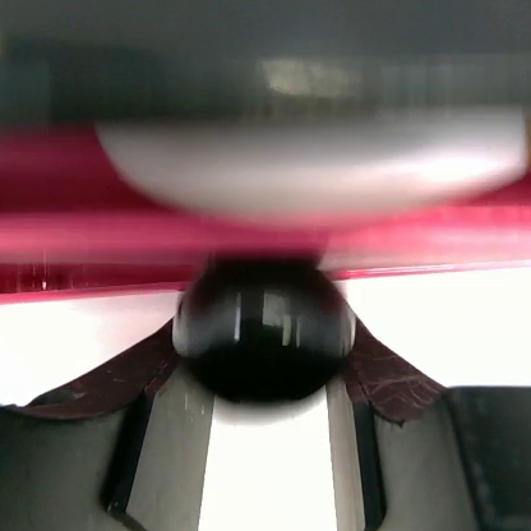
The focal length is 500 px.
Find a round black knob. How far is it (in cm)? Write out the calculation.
Location: (264, 326)
Edge pixels: (174, 331), (354, 331)
Apparent size = 354 - 174 = 180 px
Actual size ≈ 3.6 cm
Depth = focal length × actual size / apparent size = 500 × 3.6 / 180 = 10.0 cm
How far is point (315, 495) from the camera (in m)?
0.233
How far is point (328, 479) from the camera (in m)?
0.234
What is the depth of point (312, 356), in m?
0.092
